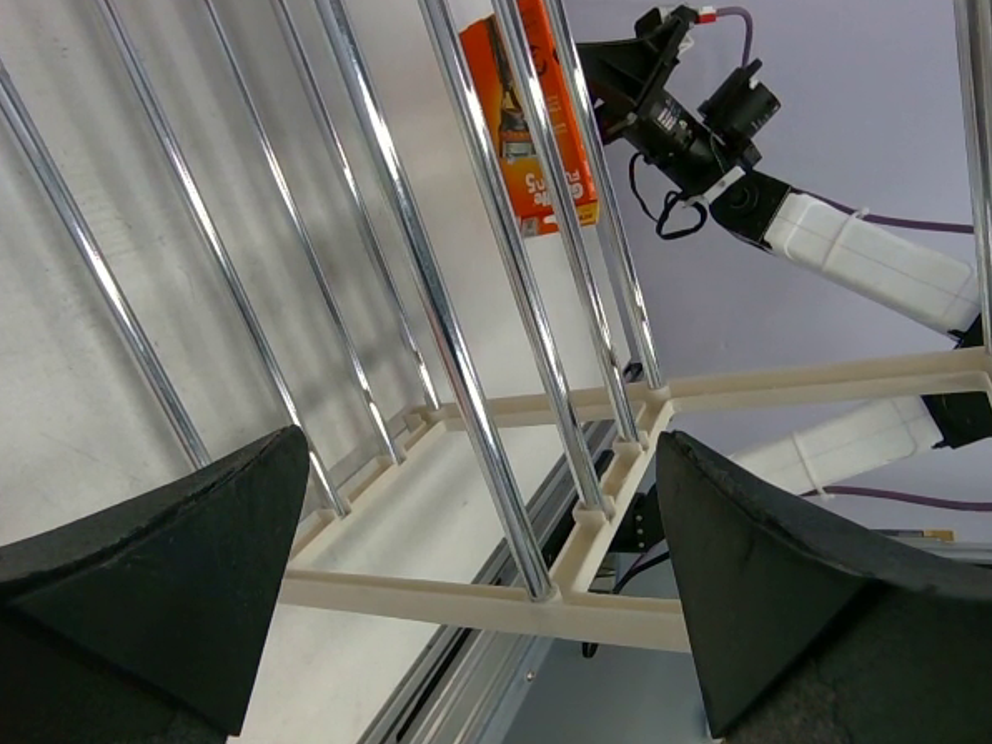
Prompt: So is the metal rail @ (4, 92) closer to the fingertips, or the shelf bar @ (345, 45)? Format: JSON
Response: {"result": "shelf bar"}

